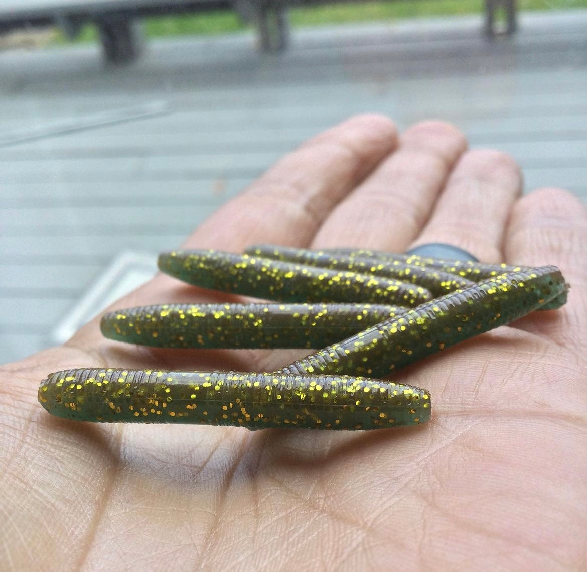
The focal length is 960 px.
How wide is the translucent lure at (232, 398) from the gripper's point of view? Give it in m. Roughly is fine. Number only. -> 0.01
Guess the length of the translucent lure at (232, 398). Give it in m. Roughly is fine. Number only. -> 0.07
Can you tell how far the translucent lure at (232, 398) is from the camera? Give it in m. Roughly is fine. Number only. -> 0.17
